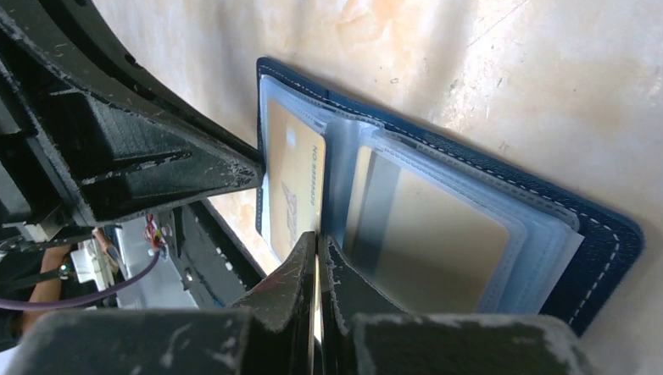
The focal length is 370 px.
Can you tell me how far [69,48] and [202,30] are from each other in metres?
0.094

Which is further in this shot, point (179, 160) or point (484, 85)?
point (179, 160)

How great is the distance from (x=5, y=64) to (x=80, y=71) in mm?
22

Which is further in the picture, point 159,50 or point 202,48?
point 159,50

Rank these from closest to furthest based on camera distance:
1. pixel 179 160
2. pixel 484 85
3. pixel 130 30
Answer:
pixel 484 85 → pixel 179 160 → pixel 130 30

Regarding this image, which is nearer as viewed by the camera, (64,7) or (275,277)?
(275,277)

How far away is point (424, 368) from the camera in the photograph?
3.0 cm

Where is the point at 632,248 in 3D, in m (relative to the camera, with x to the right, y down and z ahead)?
(0.064, 0.013, 0.078)

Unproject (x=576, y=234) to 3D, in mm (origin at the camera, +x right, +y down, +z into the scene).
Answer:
(55, 11, 83)

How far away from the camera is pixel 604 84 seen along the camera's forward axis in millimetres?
76

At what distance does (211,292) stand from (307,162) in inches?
9.42

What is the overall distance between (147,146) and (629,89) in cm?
16.8

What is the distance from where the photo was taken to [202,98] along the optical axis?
25.0 cm

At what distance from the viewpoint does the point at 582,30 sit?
0.077 m

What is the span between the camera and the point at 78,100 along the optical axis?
147 millimetres

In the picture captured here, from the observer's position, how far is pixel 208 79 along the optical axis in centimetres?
23.3

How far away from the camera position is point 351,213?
140 mm

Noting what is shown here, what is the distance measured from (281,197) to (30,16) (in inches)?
4.64

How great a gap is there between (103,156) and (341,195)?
0.360ft

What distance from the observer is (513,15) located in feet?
0.283

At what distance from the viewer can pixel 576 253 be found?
0.084 m

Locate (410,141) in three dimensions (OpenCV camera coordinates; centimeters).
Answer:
(2.5, -1.4, 11.5)

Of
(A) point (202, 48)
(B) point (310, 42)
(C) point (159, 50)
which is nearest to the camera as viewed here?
(B) point (310, 42)
